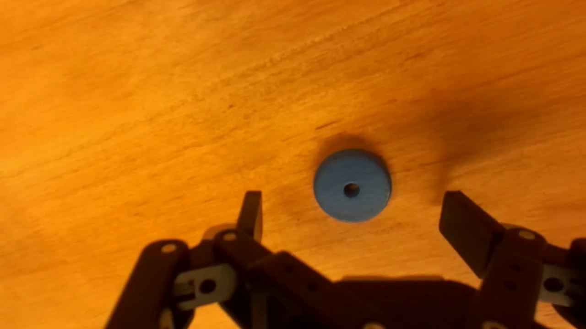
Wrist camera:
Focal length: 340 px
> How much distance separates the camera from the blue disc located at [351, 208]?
16.7 centimetres
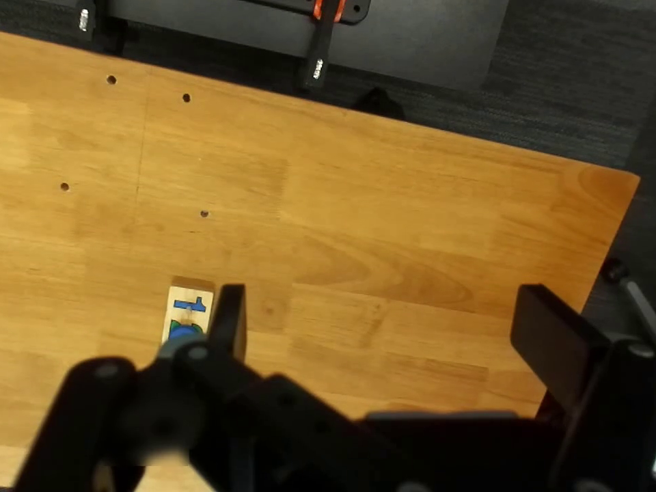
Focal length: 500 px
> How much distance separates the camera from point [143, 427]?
10.6 centimetres
